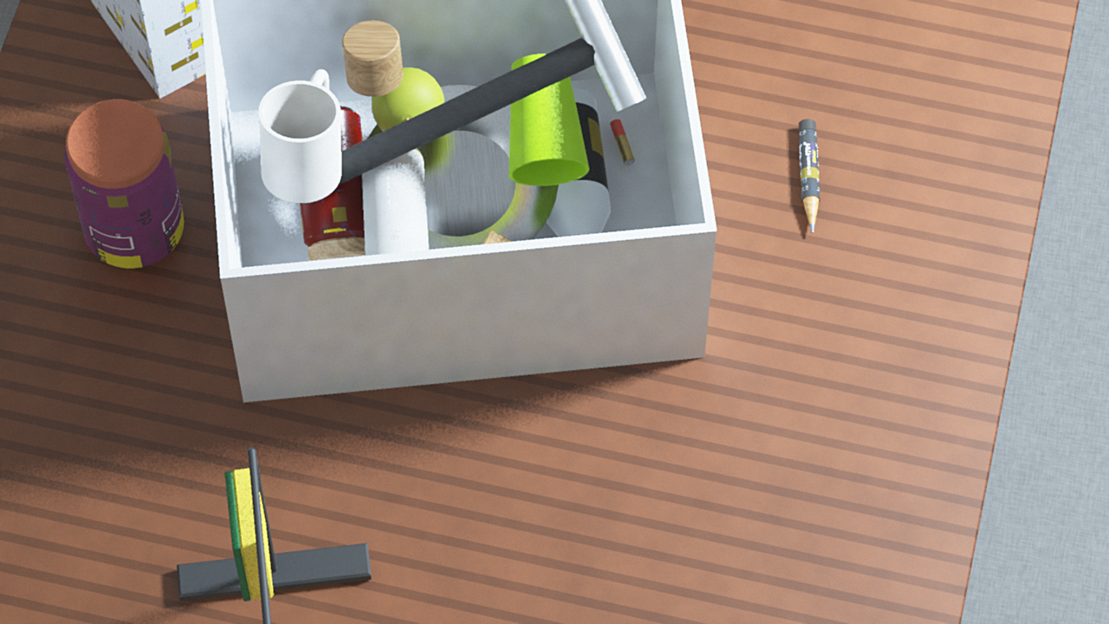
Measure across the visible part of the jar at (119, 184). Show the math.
Actual size ≈ 8.8 cm
Opposite edges: (73, 196), (174, 171)
Apparent size = √((174 − 73)² + (196 − 171)²) = 104 px
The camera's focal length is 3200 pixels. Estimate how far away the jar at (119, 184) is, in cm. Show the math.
Depth = focal length × actual size / apparent size = 3200 × 8.8 / 104 = 270.8 cm
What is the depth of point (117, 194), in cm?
269.7
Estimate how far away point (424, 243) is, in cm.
268.2
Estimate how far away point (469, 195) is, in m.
2.801
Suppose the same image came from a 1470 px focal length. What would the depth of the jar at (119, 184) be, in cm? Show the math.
Depth = focal length × actual size / apparent size = 1470 × 8.8 / 104 = 124.4 cm
